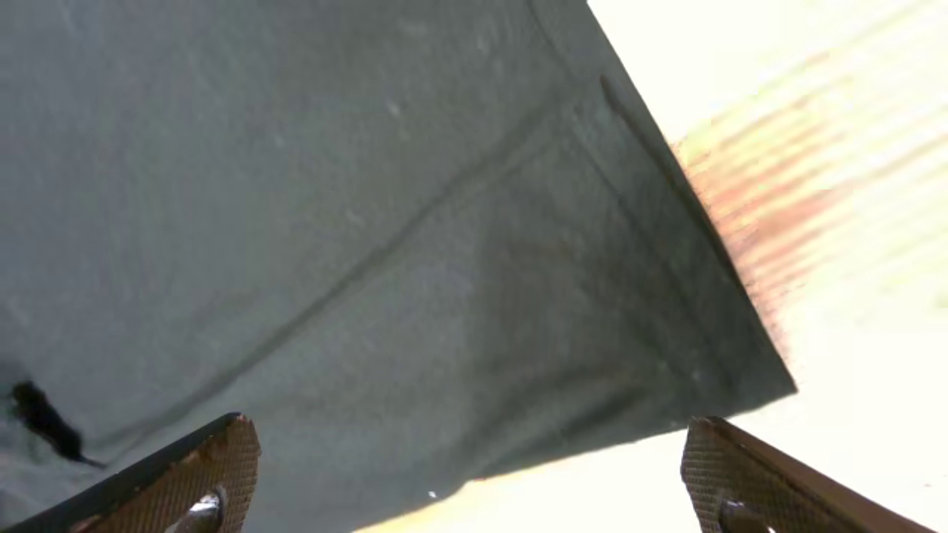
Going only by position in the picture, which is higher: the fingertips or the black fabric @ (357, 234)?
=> the black fabric @ (357, 234)
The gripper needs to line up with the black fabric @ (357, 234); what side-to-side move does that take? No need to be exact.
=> left by 5 centimetres
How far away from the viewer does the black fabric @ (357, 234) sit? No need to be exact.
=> 22 centimetres
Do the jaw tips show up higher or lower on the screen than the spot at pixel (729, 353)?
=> lower
